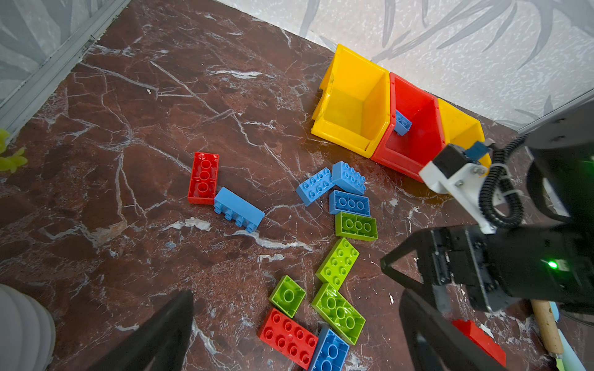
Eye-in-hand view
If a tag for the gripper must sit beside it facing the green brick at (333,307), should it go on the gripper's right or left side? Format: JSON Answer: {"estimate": "right"}
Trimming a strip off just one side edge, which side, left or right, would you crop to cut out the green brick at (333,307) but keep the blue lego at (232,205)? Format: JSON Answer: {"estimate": "right"}
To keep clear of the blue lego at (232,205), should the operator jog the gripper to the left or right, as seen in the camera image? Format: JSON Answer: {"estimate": "right"}
